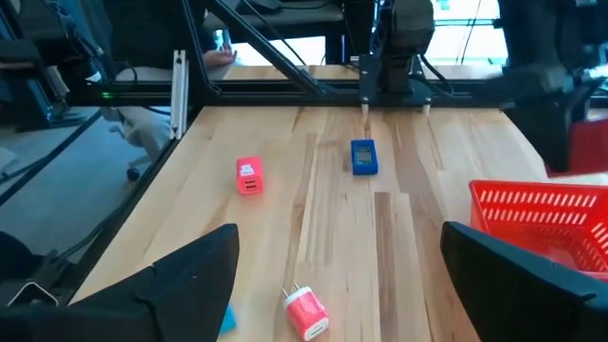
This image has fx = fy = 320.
[request] Which direction, left or right, do you sweep the red block at pixel column 600, row 135 to get it closer to the gripper, as the camera sees it?
[reply] Left.
[request] To put the red block at pixel column 600, row 135 dead centre, is aiming the camera a bit more to the right the correct fix?
[reply] Yes.
[request] Imagine walking toward the camera from a point far beyond both objects along its line of sight. Which would you reach first, the red block at pixel column 600, row 135 or the red-pink plug block at pixel column 248, row 164?
[reply] The red-pink plug block.
